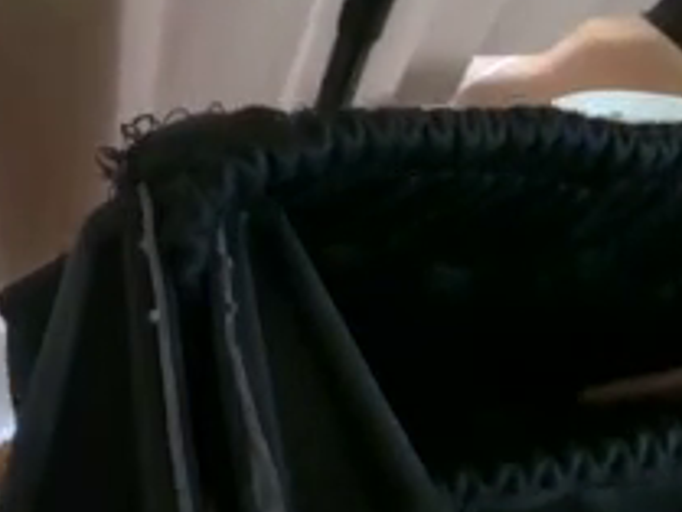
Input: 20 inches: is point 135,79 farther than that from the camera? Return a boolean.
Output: True
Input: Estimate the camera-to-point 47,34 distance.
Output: Approx. 32.3 inches
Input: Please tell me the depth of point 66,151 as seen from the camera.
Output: Approx. 38.0 inches
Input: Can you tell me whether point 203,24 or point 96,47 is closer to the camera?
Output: Point 96,47
